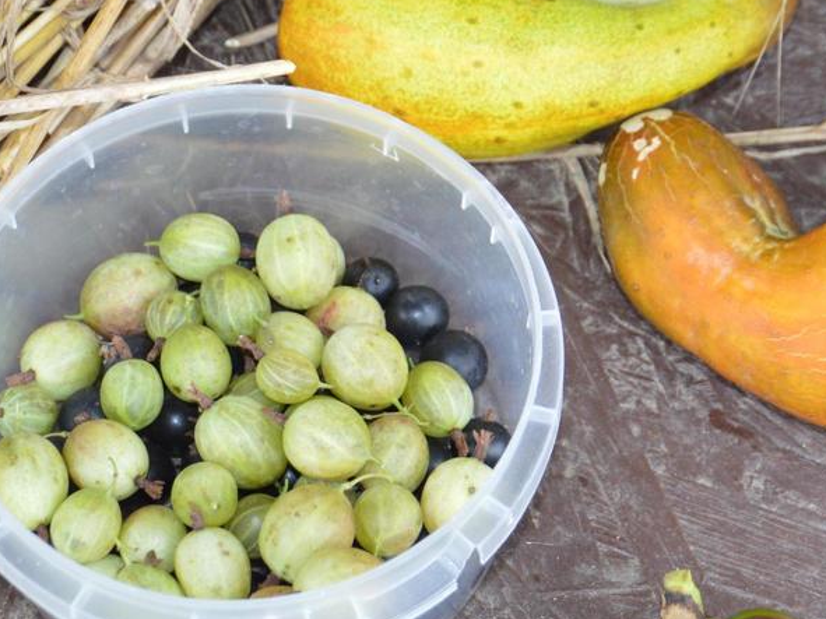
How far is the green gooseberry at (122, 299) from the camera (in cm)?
44.0
